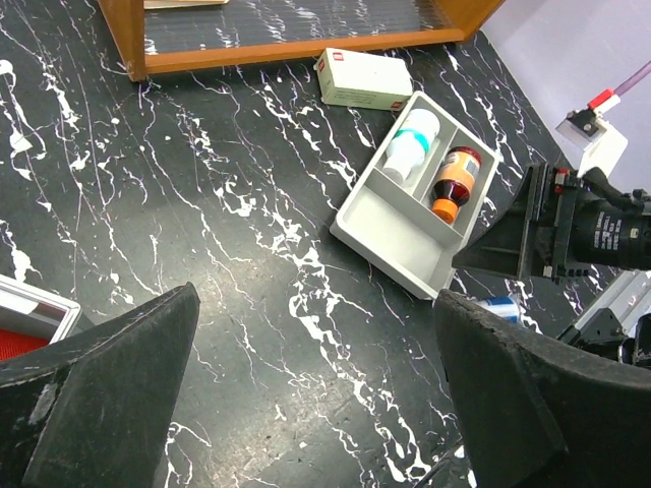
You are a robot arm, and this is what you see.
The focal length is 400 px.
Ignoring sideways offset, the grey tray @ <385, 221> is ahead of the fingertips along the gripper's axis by 0.236 m.
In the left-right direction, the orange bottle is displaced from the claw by 0.168 m right.
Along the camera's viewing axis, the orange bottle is 0.472 m out.
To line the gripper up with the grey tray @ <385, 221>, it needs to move 0.077 m right.
